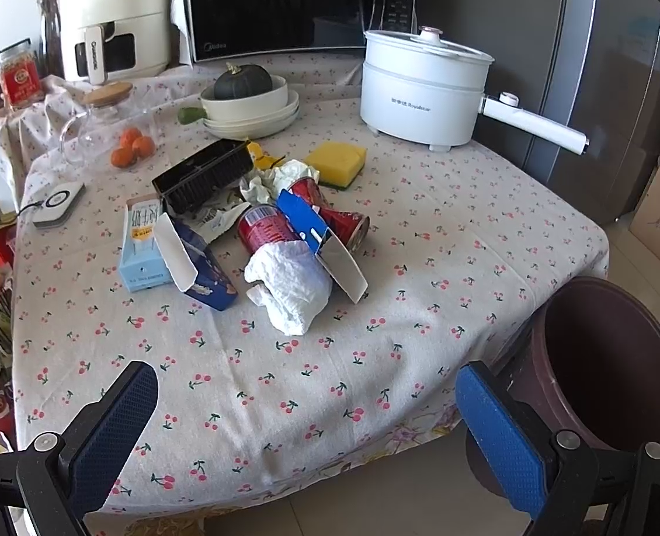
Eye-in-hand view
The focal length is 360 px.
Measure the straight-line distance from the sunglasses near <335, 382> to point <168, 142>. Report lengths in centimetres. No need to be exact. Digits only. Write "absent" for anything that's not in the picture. absent
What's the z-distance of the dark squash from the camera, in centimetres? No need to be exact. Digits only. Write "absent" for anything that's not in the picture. 52
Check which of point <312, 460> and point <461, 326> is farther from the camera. point <461, 326>
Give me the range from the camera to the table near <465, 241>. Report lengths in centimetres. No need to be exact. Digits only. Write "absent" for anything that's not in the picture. 39
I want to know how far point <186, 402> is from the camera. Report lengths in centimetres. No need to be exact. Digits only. 24
